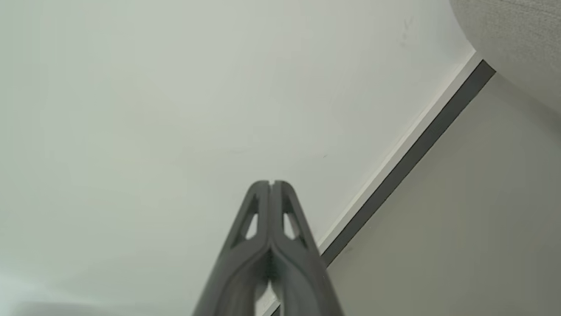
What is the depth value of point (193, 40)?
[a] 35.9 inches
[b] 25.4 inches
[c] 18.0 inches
[b]
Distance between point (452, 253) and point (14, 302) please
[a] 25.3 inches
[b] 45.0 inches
[b]
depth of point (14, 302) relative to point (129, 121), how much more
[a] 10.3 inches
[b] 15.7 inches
[a]
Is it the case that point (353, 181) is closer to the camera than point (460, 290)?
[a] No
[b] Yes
[a]
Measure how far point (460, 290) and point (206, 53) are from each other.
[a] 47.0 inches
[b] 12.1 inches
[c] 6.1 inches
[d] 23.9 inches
[d]
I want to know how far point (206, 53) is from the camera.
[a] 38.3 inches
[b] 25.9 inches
[b]
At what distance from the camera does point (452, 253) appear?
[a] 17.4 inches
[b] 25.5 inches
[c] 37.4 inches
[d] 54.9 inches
[b]
